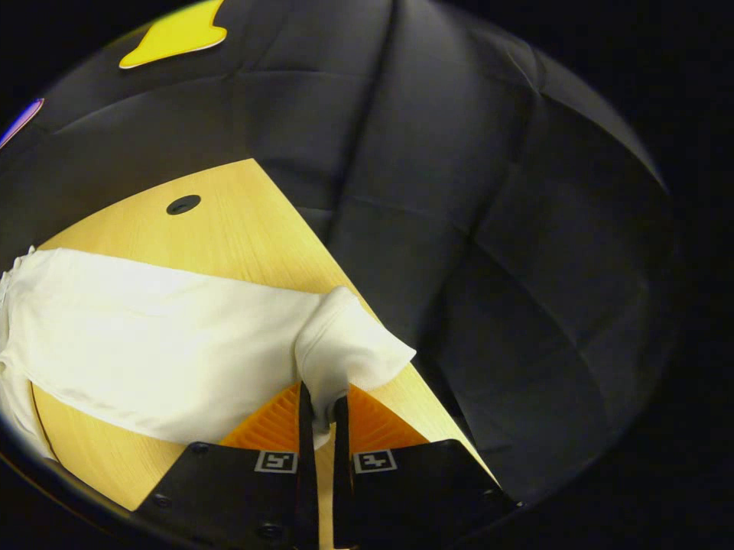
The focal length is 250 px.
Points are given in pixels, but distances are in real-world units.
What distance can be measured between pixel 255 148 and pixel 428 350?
77.0cm

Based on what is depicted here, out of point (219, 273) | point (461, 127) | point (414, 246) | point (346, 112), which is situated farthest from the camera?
point (414, 246)

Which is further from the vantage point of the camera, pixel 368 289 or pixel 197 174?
pixel 368 289

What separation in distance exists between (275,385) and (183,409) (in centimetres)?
7.3

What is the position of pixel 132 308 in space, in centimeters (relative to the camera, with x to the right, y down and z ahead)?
(-21.3, 3.4, 14.8)

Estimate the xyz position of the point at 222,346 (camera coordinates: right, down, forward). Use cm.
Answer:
(-10.5, 6.1, 15.2)

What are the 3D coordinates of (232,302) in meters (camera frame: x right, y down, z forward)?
(-0.111, 0.026, 0.181)

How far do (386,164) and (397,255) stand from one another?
0.798 feet

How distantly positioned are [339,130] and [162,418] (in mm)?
567

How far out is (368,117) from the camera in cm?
38.9

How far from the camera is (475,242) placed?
0.489 metres

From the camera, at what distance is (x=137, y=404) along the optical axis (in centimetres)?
9.4

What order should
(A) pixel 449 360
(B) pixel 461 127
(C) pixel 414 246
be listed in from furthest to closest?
(A) pixel 449 360, (C) pixel 414 246, (B) pixel 461 127

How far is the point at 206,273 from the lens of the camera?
8.14 inches

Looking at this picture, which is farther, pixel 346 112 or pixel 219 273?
pixel 346 112

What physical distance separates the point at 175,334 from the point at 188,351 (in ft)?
0.073

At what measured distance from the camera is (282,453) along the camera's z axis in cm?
6.3

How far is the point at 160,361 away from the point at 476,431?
2.728 feet

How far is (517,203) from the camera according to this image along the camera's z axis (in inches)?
14.50

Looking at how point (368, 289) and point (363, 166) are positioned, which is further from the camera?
point (368, 289)

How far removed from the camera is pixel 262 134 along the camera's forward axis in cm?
37.7

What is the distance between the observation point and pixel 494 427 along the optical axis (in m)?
0.500

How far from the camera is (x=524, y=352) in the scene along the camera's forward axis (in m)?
0.426
